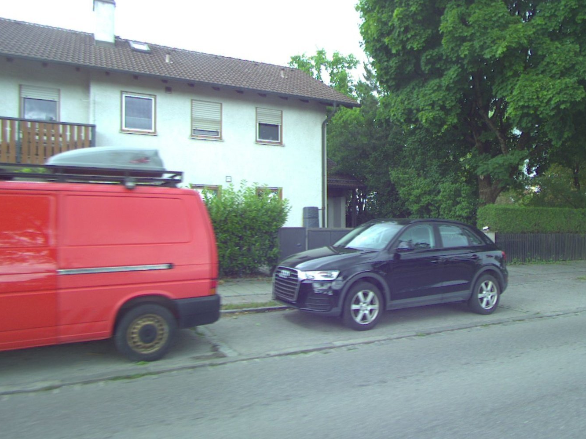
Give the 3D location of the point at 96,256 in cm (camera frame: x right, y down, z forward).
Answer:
(-202, 36, 451)

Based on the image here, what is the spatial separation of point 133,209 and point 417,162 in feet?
53.3

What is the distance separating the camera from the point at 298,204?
16.3 m

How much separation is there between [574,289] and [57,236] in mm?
10369

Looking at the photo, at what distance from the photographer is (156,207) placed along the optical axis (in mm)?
4913

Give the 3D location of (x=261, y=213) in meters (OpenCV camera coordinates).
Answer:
(-0.78, -0.13, 10.75)

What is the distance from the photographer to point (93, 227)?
182 inches

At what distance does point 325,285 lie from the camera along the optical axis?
6016 millimetres

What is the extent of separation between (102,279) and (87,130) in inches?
399

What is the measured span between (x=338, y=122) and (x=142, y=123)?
43.3 feet

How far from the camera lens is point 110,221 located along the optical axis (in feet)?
15.4

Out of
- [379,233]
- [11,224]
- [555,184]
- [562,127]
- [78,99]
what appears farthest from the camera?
[555,184]

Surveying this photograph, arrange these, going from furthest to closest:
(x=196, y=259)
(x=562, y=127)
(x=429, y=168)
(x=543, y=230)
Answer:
(x=429, y=168)
(x=543, y=230)
(x=562, y=127)
(x=196, y=259)

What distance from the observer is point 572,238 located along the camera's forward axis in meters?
16.8

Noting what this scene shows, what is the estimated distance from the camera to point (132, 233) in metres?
4.72

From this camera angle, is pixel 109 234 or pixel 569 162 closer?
pixel 109 234

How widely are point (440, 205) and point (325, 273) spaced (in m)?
12.4

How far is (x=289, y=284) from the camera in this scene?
6.43 metres

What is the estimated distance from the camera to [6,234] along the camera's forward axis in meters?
4.22

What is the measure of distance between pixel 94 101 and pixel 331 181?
1073 cm

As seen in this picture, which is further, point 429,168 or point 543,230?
point 429,168

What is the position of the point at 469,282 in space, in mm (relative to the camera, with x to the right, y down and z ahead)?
(2993, 1024, 7262)
